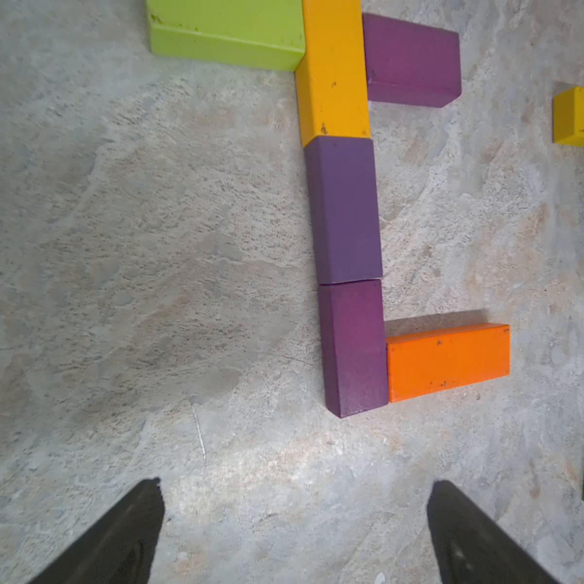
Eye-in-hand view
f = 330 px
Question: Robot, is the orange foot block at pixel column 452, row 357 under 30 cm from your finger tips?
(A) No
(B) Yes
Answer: (B) Yes

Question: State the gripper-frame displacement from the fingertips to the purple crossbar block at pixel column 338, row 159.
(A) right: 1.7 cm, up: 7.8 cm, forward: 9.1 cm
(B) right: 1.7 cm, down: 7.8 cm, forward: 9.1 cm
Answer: (A) right: 1.7 cm, up: 7.8 cm, forward: 9.1 cm

